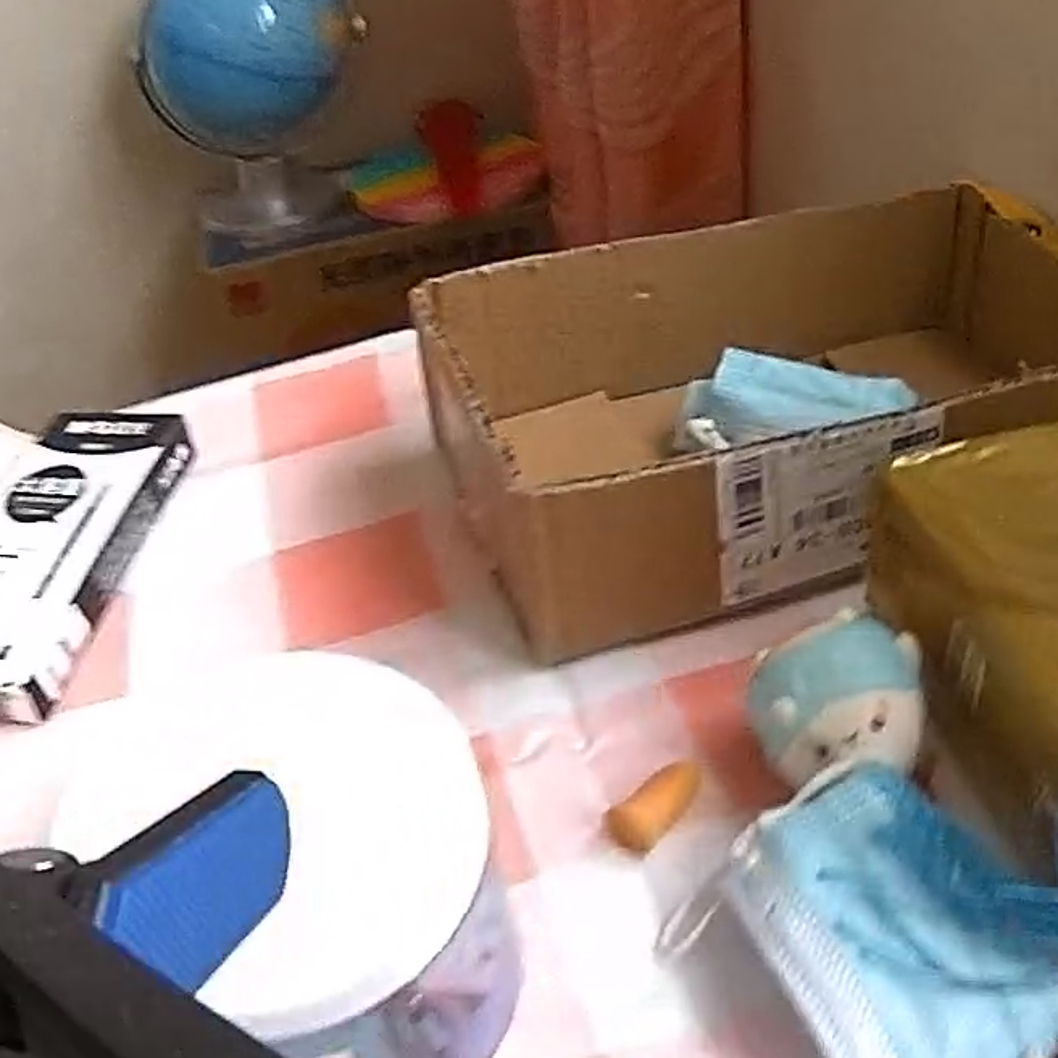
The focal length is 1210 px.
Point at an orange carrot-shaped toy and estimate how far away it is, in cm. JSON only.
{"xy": [657, 807], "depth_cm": 30.9}
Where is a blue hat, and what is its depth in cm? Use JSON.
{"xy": [815, 670], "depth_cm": 30.3}
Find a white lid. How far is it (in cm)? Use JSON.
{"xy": [350, 837], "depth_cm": 23.7}
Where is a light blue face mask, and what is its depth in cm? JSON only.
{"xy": [913, 907], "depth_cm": 26.1}
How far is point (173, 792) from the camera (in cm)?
24.6
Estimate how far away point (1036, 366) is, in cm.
45.3
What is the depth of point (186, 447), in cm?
46.2
